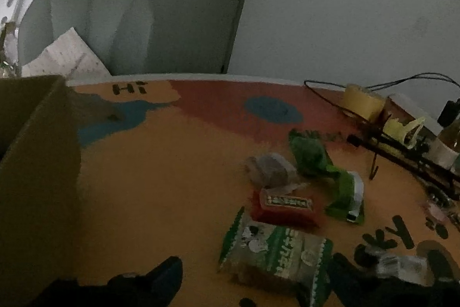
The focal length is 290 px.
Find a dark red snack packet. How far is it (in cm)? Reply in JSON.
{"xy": [278, 210], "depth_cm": 23.2}
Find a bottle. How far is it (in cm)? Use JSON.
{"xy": [444, 152], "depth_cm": 40.3}
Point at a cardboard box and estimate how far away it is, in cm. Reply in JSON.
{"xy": [21, 247], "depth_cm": 9.2}
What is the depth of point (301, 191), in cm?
28.5
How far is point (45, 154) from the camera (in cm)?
12.6
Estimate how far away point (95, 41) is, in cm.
74.1
